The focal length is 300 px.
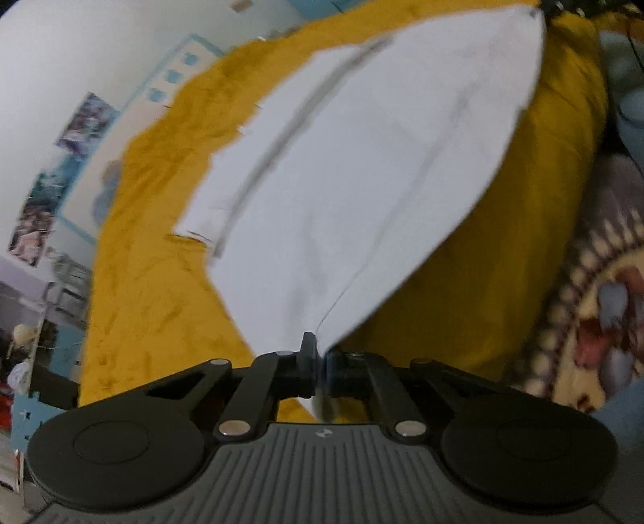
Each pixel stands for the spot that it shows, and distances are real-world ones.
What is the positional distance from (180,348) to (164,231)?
0.41 metres

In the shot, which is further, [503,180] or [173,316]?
[173,316]

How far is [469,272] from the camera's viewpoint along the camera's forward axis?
165mm

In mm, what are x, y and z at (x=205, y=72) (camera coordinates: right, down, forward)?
(-645, -1065, 1287)

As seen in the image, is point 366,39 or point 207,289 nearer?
point 207,289

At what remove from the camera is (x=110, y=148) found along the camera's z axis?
145.6cm

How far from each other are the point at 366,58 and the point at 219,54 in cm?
180.6

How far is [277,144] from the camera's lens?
0.39 metres

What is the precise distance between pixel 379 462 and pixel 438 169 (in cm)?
15.6

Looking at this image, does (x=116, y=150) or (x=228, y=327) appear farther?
(x=116, y=150)

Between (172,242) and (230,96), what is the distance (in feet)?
2.38

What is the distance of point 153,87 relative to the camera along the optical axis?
1449 millimetres

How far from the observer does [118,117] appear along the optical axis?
141.4 centimetres

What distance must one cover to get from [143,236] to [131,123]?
130.7cm

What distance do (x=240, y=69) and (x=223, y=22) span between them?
2.698 feet

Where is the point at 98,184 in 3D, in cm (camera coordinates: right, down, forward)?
(-146.8, -55.0, 148.6)

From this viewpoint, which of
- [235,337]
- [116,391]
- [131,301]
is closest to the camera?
[235,337]

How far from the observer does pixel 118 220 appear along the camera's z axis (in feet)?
3.52

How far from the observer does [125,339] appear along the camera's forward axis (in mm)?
483

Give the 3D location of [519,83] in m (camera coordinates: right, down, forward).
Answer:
(0.156, -0.148, 0.167)

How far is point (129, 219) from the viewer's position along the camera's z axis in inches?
40.73

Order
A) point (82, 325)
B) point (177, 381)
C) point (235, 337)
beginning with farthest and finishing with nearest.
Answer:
point (82, 325) → point (235, 337) → point (177, 381)

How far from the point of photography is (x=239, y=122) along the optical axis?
2.185 ft
